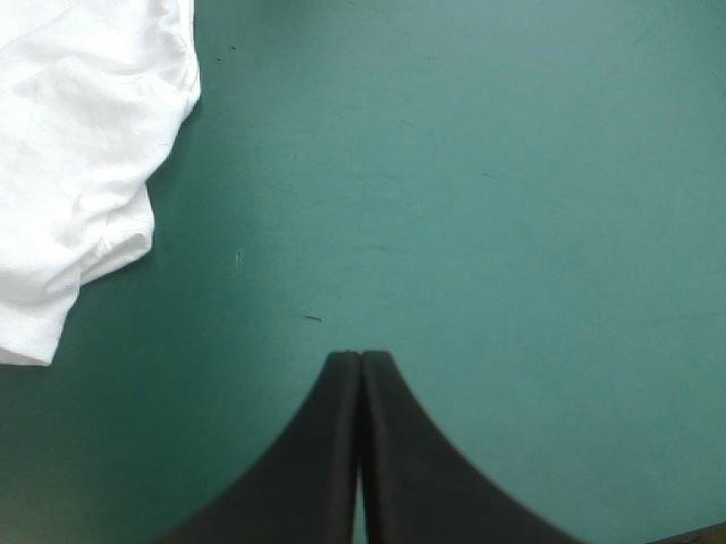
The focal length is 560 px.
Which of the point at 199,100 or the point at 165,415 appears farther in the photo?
the point at 199,100

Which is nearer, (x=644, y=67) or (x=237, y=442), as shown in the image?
(x=237, y=442)

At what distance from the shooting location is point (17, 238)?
259 mm

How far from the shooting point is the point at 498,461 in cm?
24.5

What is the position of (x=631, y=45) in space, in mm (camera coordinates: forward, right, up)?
(373, 180, 131)

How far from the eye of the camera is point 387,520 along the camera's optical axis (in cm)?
6.2

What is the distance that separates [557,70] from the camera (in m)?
0.358

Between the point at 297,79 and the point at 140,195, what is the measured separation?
11.5 cm

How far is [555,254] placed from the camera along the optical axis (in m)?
0.296

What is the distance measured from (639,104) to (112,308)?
1.057ft

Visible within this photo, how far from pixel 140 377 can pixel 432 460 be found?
8.06 inches

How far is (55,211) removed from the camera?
27.1 centimetres

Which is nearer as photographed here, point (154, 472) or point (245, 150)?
point (154, 472)

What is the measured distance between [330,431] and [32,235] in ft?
0.764

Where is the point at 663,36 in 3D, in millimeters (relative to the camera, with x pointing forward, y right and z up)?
(380, 204, 139)

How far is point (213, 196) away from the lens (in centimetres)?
29.3

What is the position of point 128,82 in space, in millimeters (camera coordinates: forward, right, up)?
(313, -127, 90)

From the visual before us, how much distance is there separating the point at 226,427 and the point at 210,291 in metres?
0.064

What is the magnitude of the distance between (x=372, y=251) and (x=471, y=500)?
0.727 feet

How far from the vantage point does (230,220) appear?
288 mm

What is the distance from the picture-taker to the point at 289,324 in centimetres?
26.5
